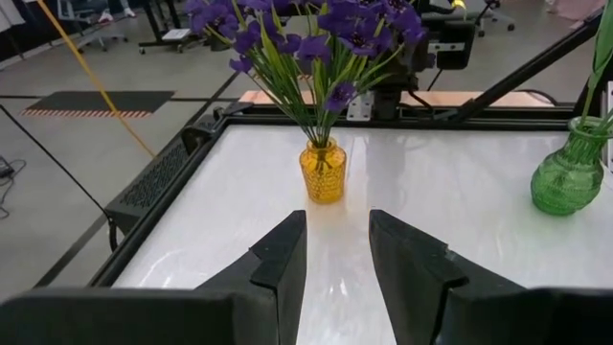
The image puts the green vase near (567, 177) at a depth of 15.9 in.
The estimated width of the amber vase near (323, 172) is 2.6 in.
